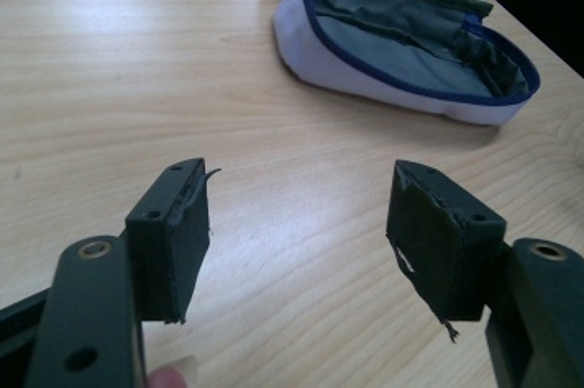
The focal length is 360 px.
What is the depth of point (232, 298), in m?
0.160
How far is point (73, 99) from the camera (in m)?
0.189
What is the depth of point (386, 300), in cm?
18.6
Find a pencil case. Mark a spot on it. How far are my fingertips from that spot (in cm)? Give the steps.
Where the fingertips would meet: pixel (293, 176), depth: about 10.8 cm
Pencil case: pixel (404, 49), depth: about 32.5 cm
Ahead = object depth - fingertip depth = 32.5 - 10.8 = 21.7 cm
Right of the fingertips: about 11.2 cm
Down from the fingertips: about -12.6 cm
Distance = sqrt(ahead^2 + right^2 + down^2) = sqrt(21.7^2 + 11.2^2 + (-12.6)^2) = 27.5 cm
